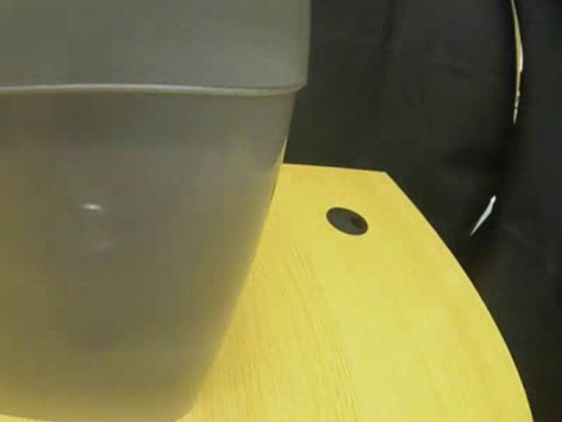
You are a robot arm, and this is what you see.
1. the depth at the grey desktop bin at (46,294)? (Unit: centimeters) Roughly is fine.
It's roughly 16 cm from the lens.
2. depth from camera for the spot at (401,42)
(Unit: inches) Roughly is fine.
Estimated at 26 in.
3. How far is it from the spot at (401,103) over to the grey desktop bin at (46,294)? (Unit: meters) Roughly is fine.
0.68 m
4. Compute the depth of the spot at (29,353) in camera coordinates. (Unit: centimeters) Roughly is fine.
The spot at (29,353) sits about 18 cm away.
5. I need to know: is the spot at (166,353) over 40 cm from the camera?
no
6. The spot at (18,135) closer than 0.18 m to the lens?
yes
